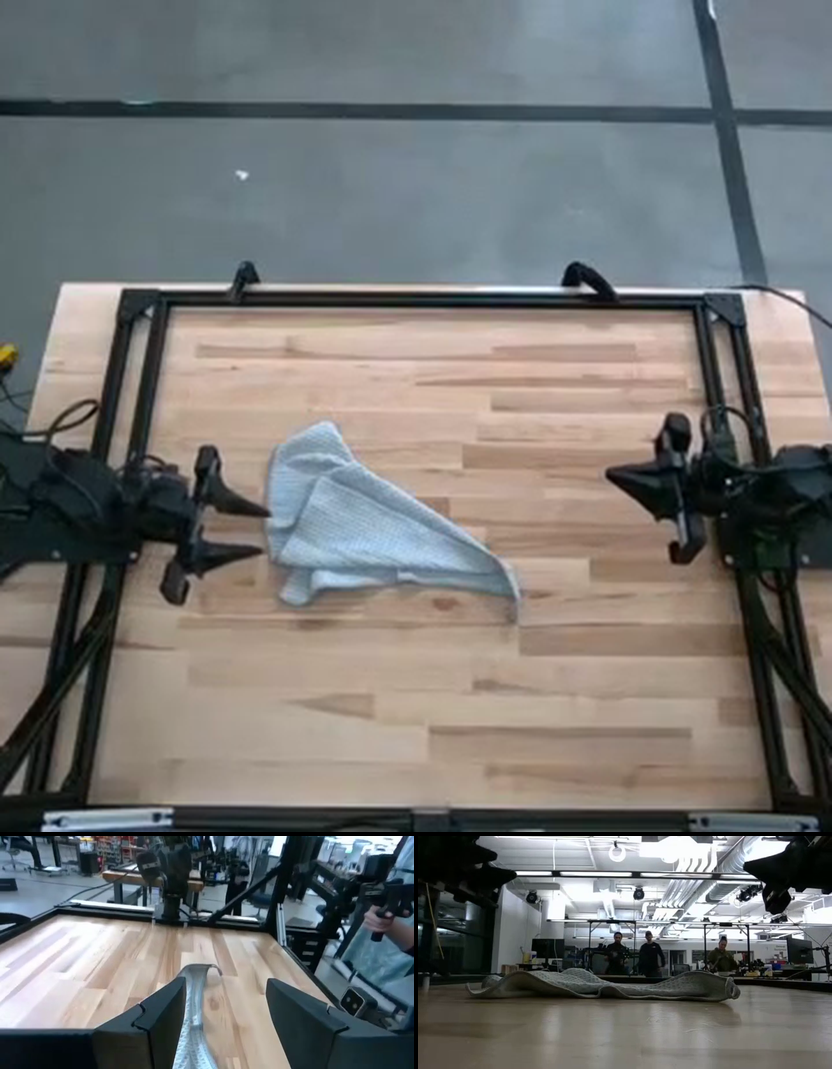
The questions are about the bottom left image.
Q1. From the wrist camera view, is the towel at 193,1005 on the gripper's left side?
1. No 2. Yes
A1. 2

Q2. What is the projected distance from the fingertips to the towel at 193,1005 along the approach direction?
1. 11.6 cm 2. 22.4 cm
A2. 2

